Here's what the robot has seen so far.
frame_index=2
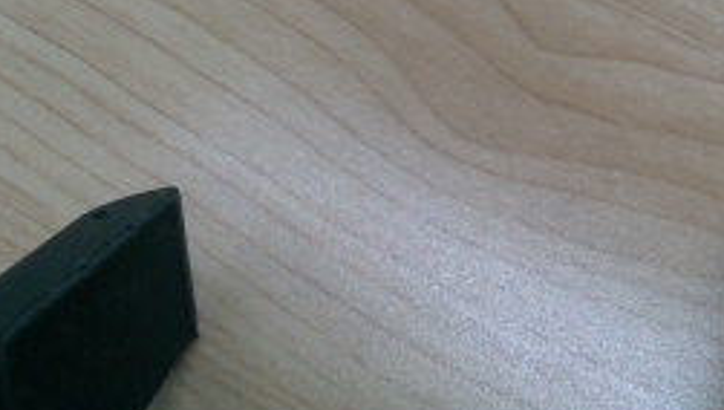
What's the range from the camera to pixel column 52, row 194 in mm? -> It's roughly 116mm from the lens.
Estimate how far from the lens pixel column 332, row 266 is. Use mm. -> Depth: 105mm.
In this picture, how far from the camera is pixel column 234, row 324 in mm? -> 103mm, roughly.
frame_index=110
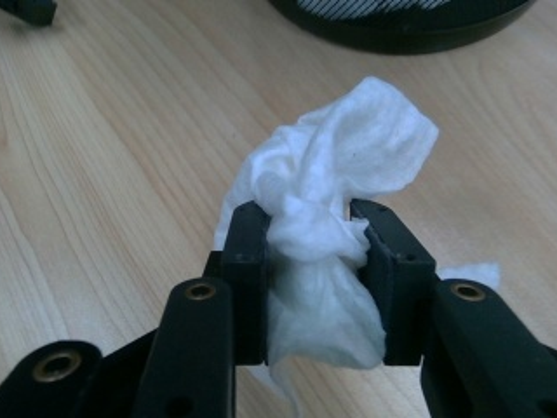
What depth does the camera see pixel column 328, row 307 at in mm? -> 85mm or so.
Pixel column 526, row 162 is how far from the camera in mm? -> 178mm or so.
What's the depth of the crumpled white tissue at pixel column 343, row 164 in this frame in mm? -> Somewhere near 106mm.
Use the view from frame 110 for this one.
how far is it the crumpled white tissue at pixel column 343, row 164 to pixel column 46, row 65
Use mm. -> About 215mm.
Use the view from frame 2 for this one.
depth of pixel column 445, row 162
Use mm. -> It's roughly 109mm from the lens.
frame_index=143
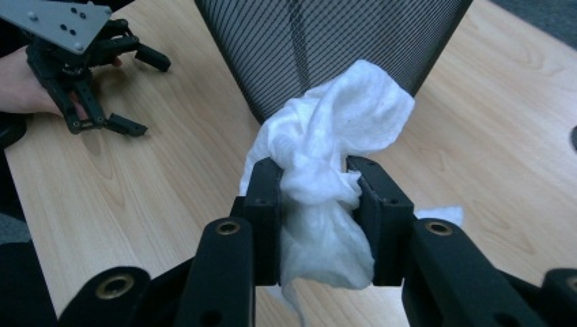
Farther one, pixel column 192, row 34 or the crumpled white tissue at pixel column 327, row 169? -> Pixel column 192, row 34 is the farther one.
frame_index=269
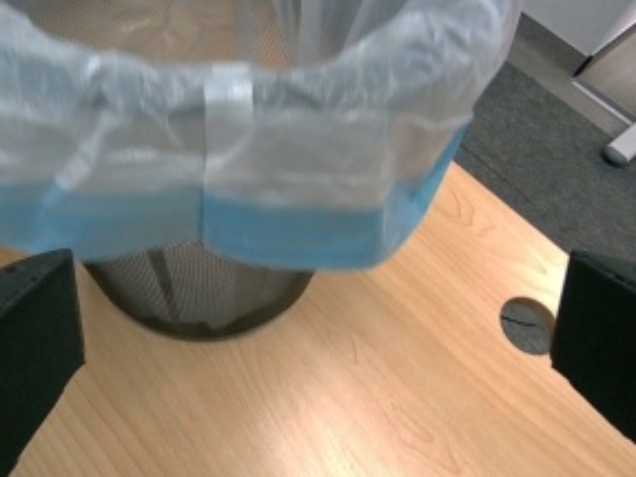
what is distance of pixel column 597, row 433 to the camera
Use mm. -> Pixel column 597, row 433 sits about 371mm away.
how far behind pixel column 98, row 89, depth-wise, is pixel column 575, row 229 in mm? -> My estimate is 1141mm.
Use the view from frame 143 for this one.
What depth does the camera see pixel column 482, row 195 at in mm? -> 277mm or so.
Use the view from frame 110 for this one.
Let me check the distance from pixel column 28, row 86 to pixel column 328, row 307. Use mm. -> Just about 233mm.
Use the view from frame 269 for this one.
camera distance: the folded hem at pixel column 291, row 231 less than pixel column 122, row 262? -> yes
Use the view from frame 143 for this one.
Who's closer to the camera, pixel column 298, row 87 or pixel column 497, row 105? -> Pixel column 298, row 87 is nearer.
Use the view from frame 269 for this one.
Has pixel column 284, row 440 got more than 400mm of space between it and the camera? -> no
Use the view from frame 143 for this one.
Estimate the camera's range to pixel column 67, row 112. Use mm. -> The depth is 294mm.
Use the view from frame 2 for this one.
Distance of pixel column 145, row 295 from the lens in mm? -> Its depth is about 78mm.
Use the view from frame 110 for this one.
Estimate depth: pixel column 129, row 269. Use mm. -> I'd say 177mm.
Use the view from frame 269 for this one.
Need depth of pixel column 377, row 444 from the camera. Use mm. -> 339mm.
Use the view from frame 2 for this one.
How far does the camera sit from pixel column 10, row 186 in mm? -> It's roughly 117mm from the lens.
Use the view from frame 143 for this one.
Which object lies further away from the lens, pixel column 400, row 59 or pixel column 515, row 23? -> Pixel column 515, row 23 lies farther out.
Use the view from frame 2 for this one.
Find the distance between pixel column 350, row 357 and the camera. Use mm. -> Its depth is about 99mm.
